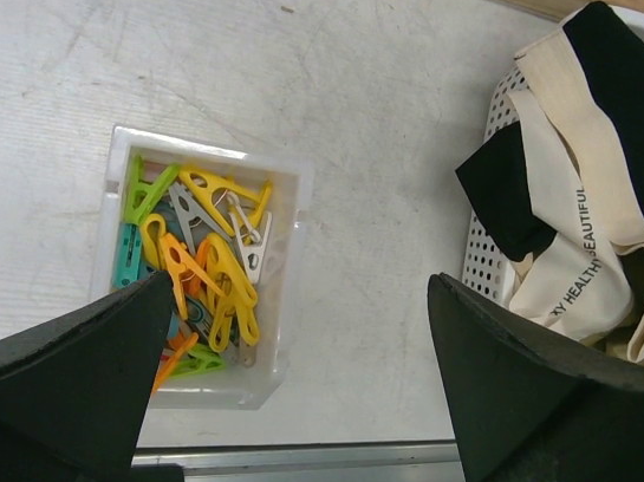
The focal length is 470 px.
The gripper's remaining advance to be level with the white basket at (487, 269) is 13.0 cm.
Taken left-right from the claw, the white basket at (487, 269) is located 13.9 cm to the right.
